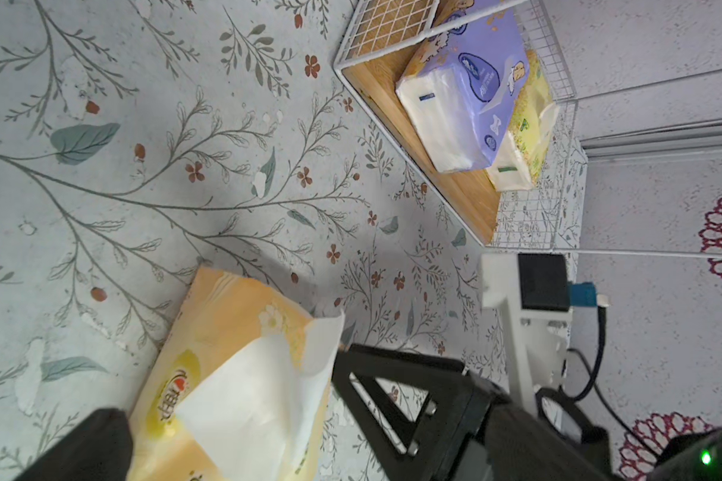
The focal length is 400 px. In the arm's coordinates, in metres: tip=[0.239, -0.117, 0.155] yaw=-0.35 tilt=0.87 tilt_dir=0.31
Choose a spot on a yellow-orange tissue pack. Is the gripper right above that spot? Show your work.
Yellow-orange tissue pack: at (225, 420)
Spot straight below the gripper: (118, 314)
Error right in the picture ≈ 0.018 m
Error up in the picture ≈ -0.030 m
Picture right, in the arm's axes = (cos(yaw), sin(yaw)) = (cos(-0.35), sin(-0.35)) = (0.939, -0.343)
Picture up, in the arm's axes = (-sin(yaw), cos(yaw)) = (0.343, 0.939)
Move = error right × picture right + error up × picture up = 0.018 × (0.939, -0.343) + (-0.030) × (0.343, 0.939) = (0.007, -0.034) m
New position = tip + move = (0.239, -0.117) + (0.007, -0.034) = (0.246, -0.151) m
Length of the move = √(0.007² + (-0.034)²) = 0.035 m
Lined up (within 0.02 m)? 0.035 ≥ 0.02, so no
